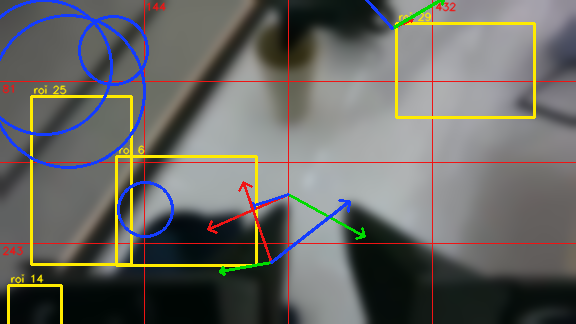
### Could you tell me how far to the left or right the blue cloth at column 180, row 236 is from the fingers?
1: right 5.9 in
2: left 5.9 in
2: left 5.9 in

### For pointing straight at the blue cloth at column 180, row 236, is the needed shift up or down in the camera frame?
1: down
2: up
1: down

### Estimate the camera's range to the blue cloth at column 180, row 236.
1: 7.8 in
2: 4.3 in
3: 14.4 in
3: 14.4 in

